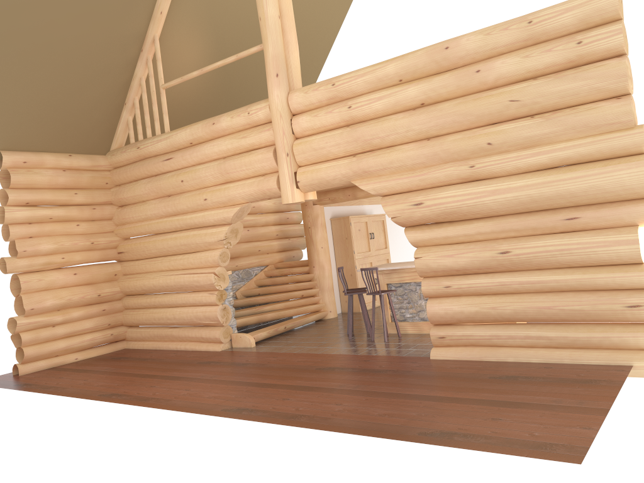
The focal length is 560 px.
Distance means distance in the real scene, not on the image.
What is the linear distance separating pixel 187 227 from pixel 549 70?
7258 millimetres

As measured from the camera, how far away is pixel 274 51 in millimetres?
9463

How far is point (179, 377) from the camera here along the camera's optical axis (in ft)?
29.4

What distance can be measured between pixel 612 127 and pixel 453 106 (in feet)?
6.70

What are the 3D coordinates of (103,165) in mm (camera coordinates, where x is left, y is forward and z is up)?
(4898, 12499, 1698)

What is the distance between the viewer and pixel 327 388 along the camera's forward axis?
7207 mm

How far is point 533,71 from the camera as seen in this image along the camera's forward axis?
23.6ft

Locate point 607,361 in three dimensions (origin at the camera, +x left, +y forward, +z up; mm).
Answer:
(-3454, 6740, -1448)

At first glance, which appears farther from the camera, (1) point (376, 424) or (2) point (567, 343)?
(2) point (567, 343)

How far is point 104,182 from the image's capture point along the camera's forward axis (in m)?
12.5

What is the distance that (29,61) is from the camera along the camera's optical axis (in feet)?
33.7

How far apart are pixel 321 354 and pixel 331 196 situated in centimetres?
476

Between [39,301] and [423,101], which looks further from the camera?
[39,301]

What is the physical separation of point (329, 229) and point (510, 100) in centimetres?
737

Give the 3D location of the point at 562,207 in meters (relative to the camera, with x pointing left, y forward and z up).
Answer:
(-3.09, 7.16, 0.43)

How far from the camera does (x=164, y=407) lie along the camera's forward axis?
7.25 meters

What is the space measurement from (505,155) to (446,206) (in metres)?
1.05

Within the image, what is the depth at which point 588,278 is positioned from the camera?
687cm

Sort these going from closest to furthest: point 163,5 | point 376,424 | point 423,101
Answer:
point 376,424 < point 423,101 < point 163,5

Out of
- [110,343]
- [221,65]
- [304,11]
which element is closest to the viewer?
[221,65]

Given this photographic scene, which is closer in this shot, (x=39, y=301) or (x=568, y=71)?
(x=568, y=71)

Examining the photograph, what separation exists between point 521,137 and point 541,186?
0.70 m

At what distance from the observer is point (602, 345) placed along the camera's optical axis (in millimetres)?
6846
